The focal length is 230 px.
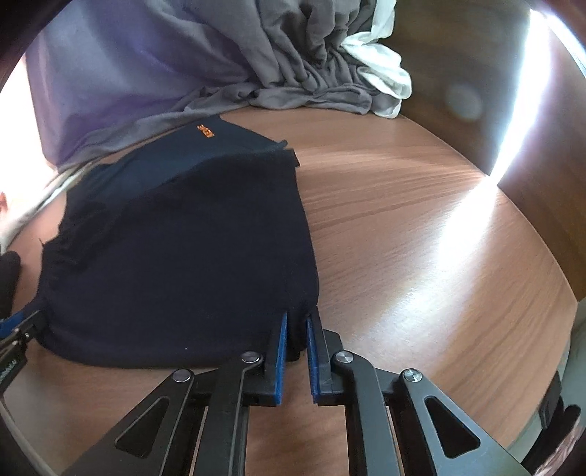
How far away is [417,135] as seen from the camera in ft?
1.032

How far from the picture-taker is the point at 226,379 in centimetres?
6.5

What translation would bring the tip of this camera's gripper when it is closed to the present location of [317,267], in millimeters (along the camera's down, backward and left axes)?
(-26, -30, -14)

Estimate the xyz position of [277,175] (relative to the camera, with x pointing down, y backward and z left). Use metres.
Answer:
(-0.072, -0.202, 0.018)

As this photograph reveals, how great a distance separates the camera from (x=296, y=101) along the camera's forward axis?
360mm

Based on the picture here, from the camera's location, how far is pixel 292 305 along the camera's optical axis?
0.136m

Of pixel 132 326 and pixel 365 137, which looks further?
pixel 365 137

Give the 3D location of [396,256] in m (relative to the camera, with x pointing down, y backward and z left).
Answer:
(0.003, -0.165, -0.079)

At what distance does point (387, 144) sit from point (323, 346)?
0.302 metres

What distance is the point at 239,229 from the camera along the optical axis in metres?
0.172

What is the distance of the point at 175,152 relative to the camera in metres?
0.272

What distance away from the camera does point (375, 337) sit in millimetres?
128

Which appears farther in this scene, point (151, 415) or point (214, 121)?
point (214, 121)

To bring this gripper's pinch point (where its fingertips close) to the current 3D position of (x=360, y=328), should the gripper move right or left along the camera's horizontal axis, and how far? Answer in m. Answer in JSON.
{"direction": "right", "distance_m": 0.039}

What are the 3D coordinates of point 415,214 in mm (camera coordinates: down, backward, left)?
(-37, -193, -116)

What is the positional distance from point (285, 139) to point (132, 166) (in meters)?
0.241

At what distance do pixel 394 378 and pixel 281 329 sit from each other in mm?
56

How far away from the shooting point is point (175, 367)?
115mm

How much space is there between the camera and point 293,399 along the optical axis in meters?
0.107

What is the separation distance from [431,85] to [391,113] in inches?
4.18

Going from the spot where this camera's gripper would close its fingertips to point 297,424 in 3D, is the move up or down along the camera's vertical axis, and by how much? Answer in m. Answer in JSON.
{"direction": "down", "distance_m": 0.059}

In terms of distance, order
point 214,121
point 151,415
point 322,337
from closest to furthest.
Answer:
point 151,415
point 322,337
point 214,121

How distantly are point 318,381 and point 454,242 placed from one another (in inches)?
7.21

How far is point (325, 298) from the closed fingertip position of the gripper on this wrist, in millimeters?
25

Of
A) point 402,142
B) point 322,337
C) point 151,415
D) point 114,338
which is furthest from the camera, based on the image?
point 402,142

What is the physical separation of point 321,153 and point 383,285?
0.181 m

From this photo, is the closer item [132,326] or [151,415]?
[151,415]
